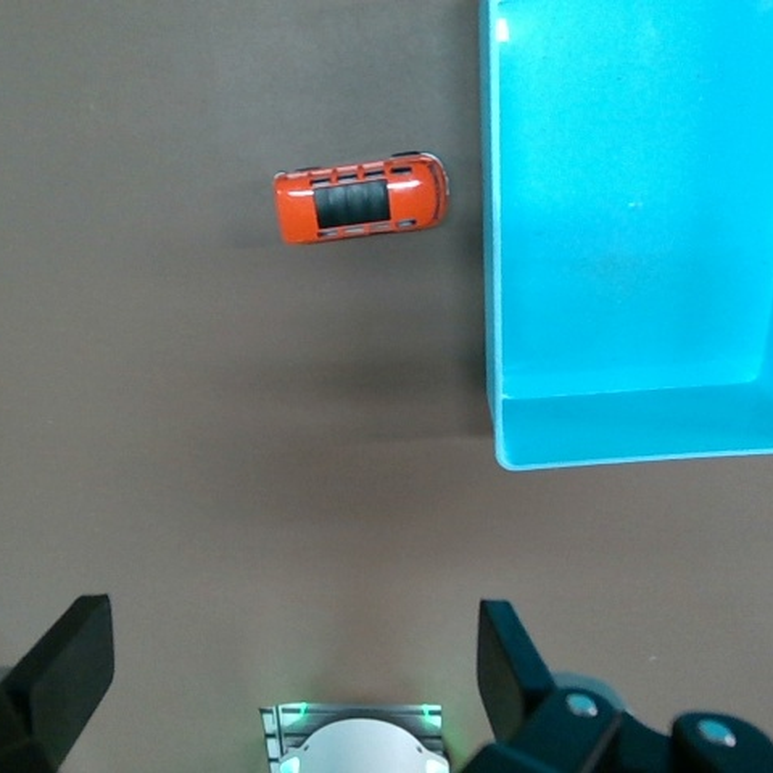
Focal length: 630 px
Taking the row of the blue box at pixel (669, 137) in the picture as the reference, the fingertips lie below it.
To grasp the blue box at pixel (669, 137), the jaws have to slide right.
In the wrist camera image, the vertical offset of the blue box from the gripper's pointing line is 21 centimetres up.
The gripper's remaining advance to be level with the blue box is 31 centimetres.
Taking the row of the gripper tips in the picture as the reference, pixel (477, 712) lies below it.
